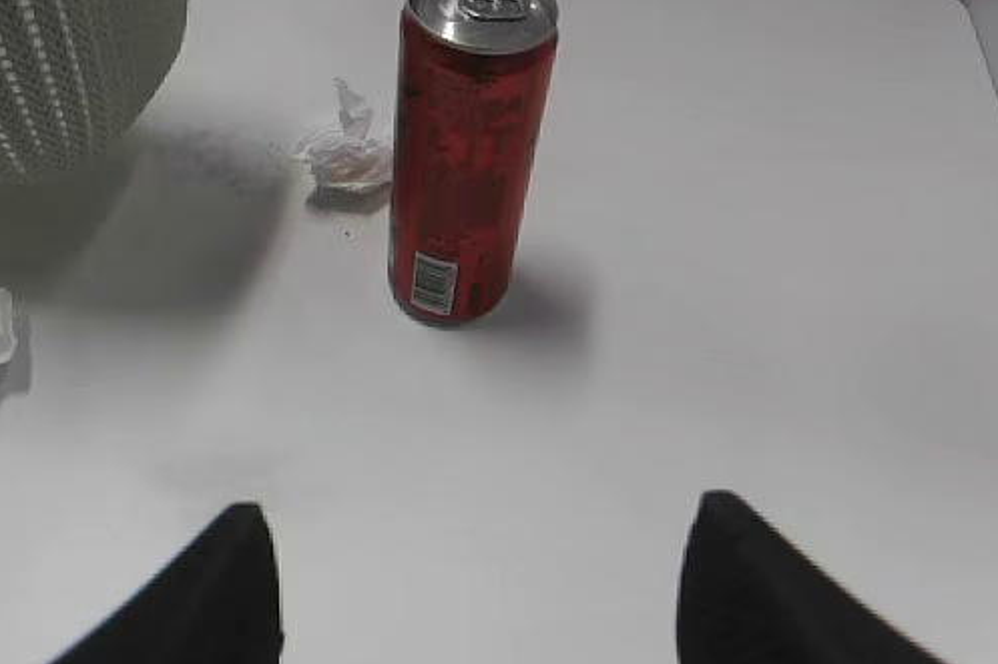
Question: If the basket located at column 13, row 33 were dragged vertically to the bottom of the photo, would the bottom-left quarter contain it?
(1) yes
(2) no
Answer: 1

Question: Which side should I shove the basket located at column 13, row 33 from, left or right, so it slides out of the frame across the closer side edge?
(1) right
(2) left
Answer: 1

